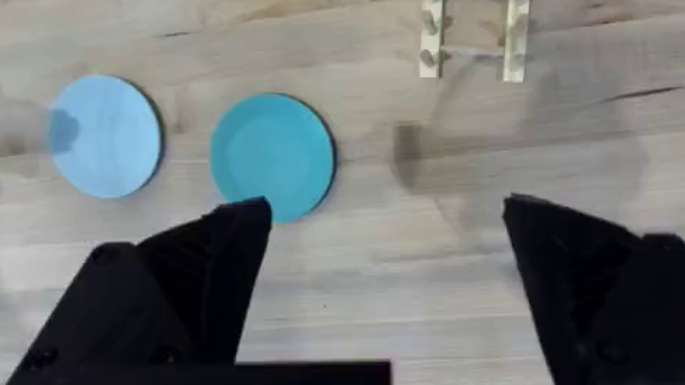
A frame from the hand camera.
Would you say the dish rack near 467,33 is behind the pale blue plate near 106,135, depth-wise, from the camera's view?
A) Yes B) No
B

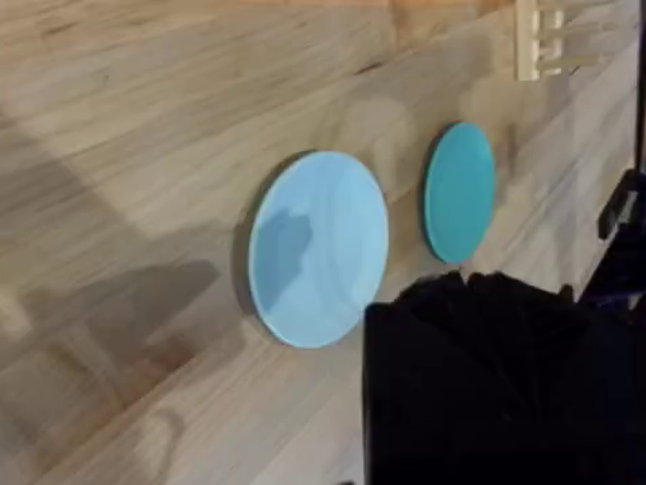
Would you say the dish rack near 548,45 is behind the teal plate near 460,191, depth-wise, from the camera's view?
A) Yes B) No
A

